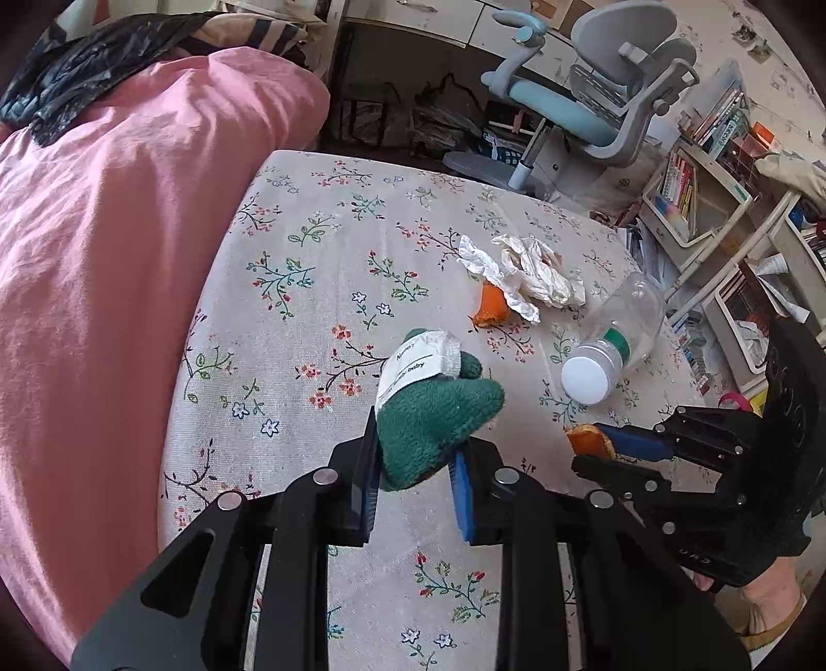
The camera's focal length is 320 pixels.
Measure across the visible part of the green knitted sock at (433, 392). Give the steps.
Physical size ≈ 4.2 cm
Edge pixels: (379, 444), (472, 355)
Apparent size = √((472 − 379)² + (444 − 355)²) = 129 px
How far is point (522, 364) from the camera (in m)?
0.214
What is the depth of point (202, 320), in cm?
15.8
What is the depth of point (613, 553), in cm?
4.6
